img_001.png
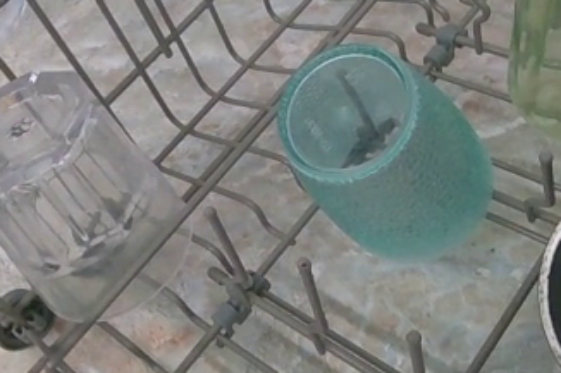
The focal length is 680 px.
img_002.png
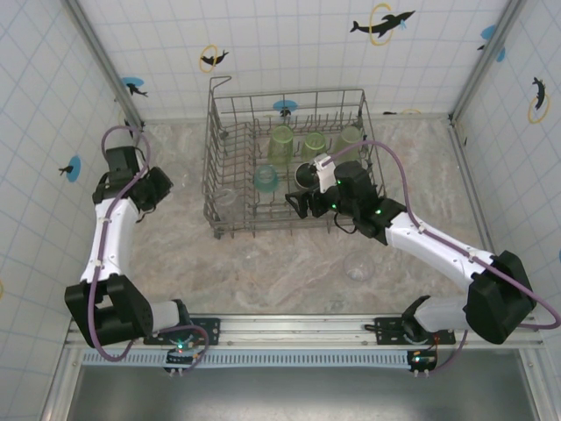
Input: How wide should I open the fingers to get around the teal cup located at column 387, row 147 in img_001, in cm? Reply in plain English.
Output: That'd be about 6.4cm.
